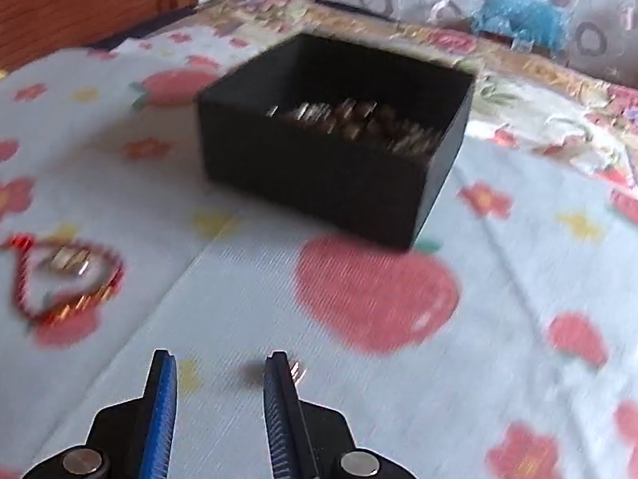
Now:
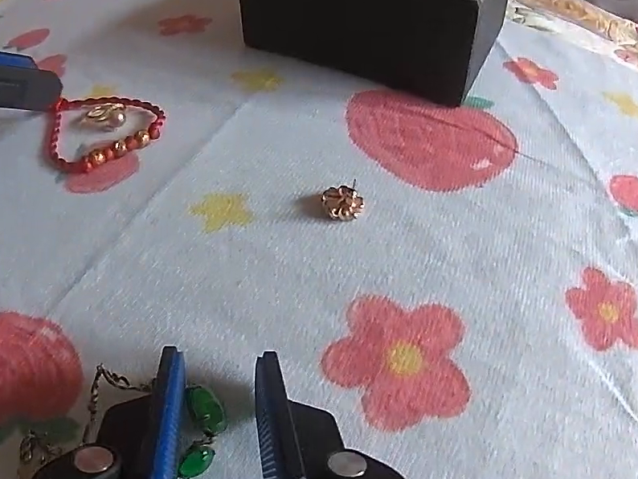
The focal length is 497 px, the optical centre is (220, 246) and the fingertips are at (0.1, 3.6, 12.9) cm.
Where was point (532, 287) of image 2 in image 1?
[454, 451]
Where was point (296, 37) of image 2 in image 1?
[253, 178]
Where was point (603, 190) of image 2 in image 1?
[541, 335]
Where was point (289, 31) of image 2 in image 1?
[247, 173]
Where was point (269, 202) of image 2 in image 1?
[217, 368]
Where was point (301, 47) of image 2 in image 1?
[258, 188]
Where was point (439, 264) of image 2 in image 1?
[368, 433]
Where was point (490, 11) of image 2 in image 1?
[446, 152]
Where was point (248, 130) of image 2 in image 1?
[203, 285]
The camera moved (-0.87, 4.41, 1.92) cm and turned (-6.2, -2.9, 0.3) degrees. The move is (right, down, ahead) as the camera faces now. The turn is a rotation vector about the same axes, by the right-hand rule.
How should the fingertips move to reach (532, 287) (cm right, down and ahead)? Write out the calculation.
Match in image 1: (454, 451)
Lens distortion: too large to triangulate
Depth by eye ≈ 14.2 cm
Right of the camera ≈ 10.4 cm
Down from the camera ≈ 1.4 cm
Offset = (right, down, depth) - fingertips = (10.4, 1.4, 14.2) - (0.1, 3.6, 12.9) = (10.3, -2.2, 1.3) cm
Would the fingertips close on that exact spot? no
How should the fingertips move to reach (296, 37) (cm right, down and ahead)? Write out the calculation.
Match in image 1: (253, 178)
Lens distortion: too large to triangulate
Depth by eye ≈ 24.0 cm
Right of the camera ≈ 3.9 cm
Down from the camera ≈ -10.9 cm
Offset = (right, down, depth) - fingertips = (3.9, -10.9, 24.0) - (0.1, 3.6, 12.9) = (3.8, -14.5, 11.1) cm
Would the fingertips close on that exact spot? no
